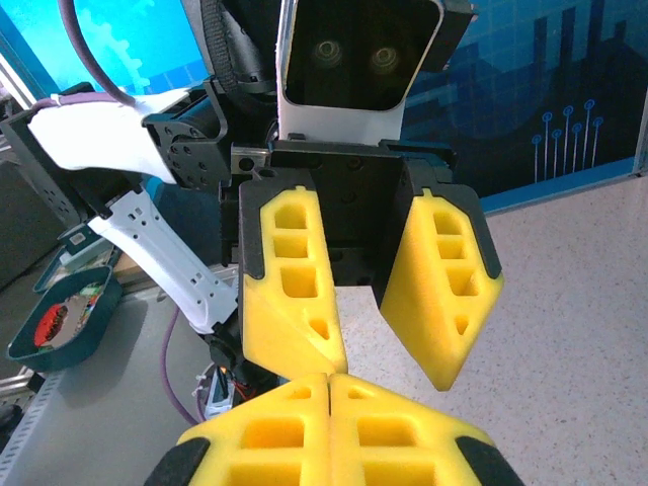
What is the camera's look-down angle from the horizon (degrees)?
36
